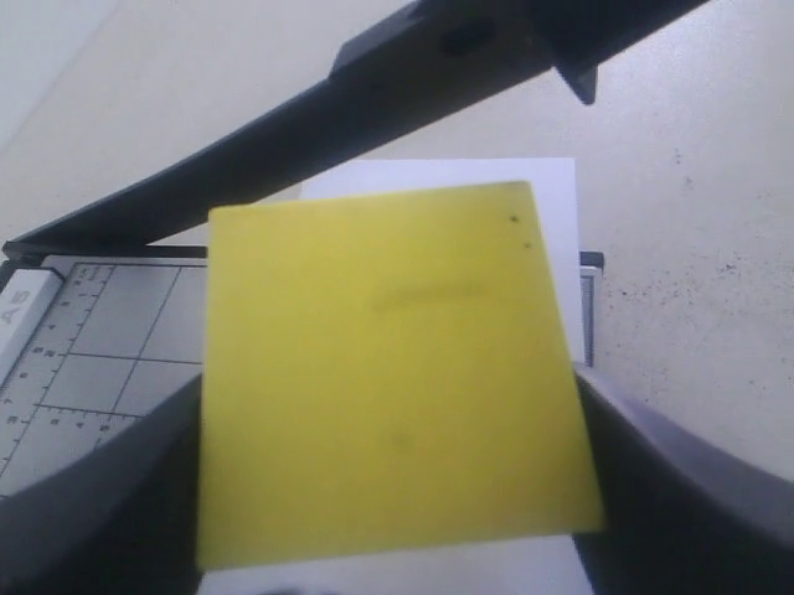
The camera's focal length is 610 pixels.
If I want the fingers aimed exactly at the paper at (390, 408), how do I shift them without going forward (cm)? Use signs: + is right and up.

-0.2, 1.7

